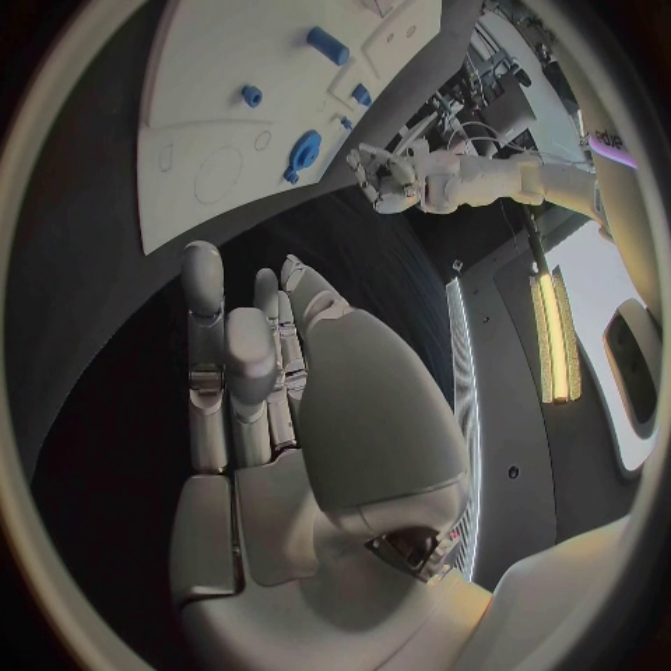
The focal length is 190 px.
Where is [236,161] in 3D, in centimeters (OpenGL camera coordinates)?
(-10.7, 15.9, -16.5)

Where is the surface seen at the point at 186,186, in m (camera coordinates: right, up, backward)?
(-0.141, 0.117, -0.131)

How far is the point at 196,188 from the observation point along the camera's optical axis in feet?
0.470

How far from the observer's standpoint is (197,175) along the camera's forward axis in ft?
0.438

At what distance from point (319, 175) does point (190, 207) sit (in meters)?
0.330

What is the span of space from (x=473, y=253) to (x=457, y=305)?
31.42 inches

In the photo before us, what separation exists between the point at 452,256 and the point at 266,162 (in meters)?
3.290

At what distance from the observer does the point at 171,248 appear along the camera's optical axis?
0.181 meters

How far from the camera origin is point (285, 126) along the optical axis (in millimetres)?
178

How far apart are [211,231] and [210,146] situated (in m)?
0.143

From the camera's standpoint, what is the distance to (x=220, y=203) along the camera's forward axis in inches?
7.72

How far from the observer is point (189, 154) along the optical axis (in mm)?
108

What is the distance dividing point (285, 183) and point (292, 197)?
123 millimetres

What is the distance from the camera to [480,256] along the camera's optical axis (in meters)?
2.416

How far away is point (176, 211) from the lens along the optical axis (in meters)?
0.141

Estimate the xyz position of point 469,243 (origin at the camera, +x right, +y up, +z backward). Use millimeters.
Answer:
(2210, 1159, -2385)

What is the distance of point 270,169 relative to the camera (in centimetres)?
22.9

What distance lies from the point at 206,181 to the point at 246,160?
0.184ft
